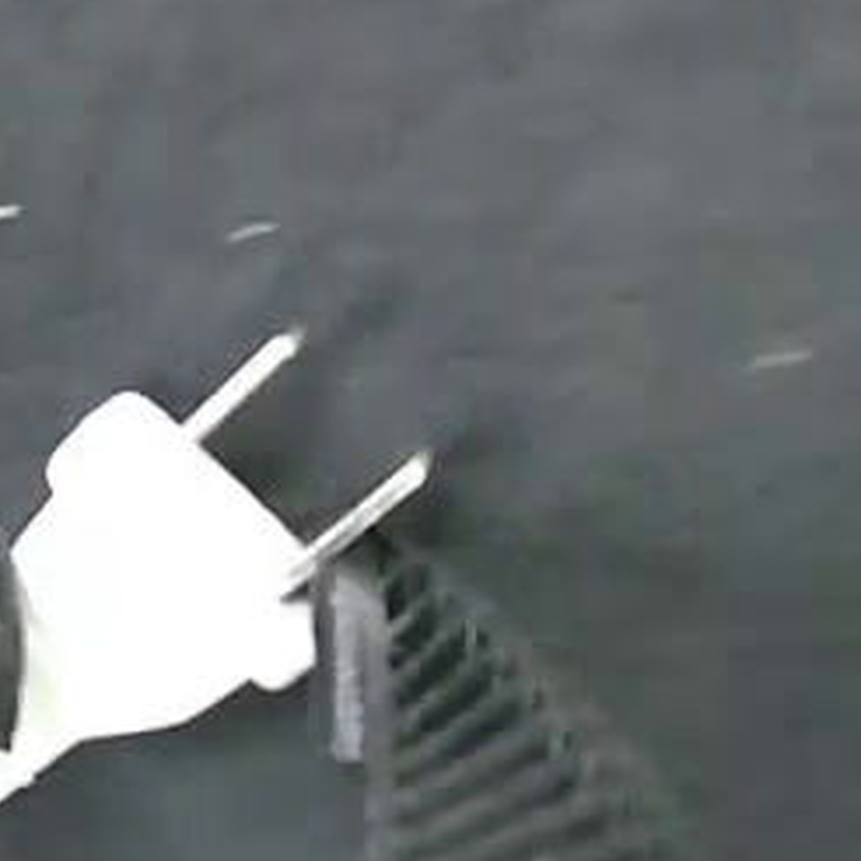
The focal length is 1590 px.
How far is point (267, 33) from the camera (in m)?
0.119
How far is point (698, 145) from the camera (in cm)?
11.6
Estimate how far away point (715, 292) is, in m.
0.118
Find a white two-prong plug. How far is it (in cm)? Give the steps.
Pixel: (162, 586)
Opposite edges: (91, 414), (218, 702)
Apparent size = sqrt((218 - 91)**2 + (702 - 414)**2) = 315 px
True size ~ 2.4 cm
Depth = focal length * true size / apparent size = 1590 * 2.4 / 315 = 12.1 cm
